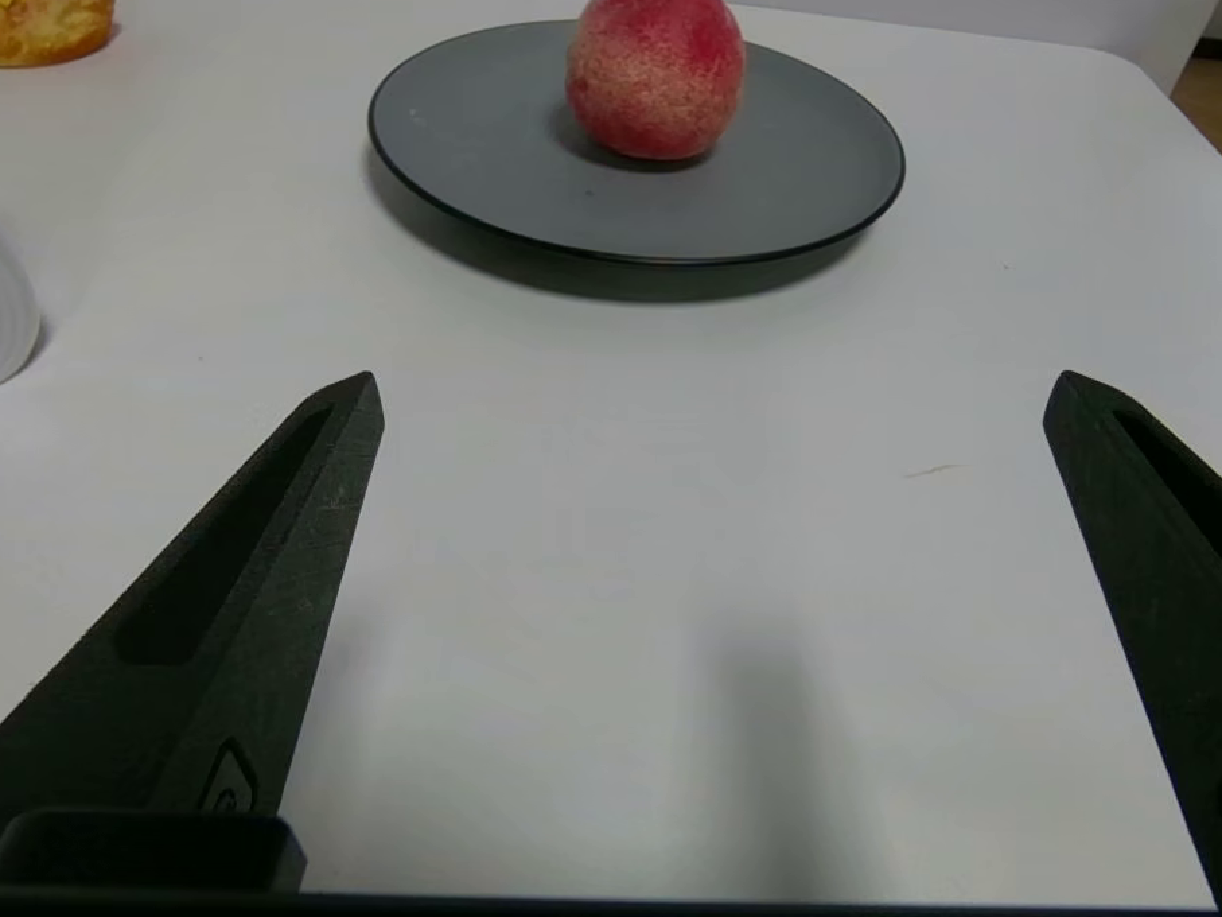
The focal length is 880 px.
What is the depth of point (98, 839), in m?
0.06
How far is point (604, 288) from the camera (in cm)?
32.2
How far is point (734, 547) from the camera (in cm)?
24.1
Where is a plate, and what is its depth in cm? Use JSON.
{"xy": [482, 140], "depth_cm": 37.6}
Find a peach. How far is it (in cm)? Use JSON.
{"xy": [656, 50], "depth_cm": 33.7}
